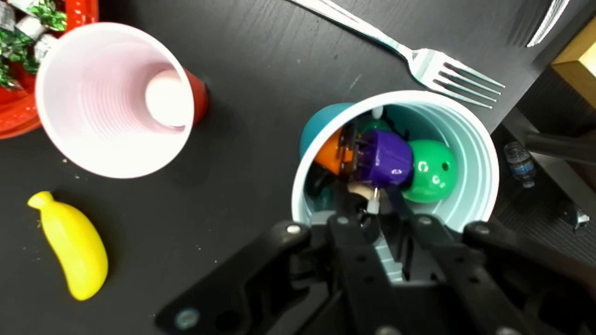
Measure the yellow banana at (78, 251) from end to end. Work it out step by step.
True size ≈ 8.9 cm
Edge pixels: (51, 194), (97, 290)
Size in the image = √((97 − 51)² + (290 − 194)²) = 106 px
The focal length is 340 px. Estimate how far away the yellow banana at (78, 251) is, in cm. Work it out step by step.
Depth = focal length × true size ÷ size in the image = 340 × 8.9 ÷ 106 = 28.5 cm
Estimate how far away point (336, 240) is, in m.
0.109
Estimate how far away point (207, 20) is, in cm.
26.1
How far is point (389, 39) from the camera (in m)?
0.256
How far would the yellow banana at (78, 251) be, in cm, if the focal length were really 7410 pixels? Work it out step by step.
Depth = focal length × true size ÷ size in the image = 7410 × 8.9 ÷ 106 = 622.2 cm
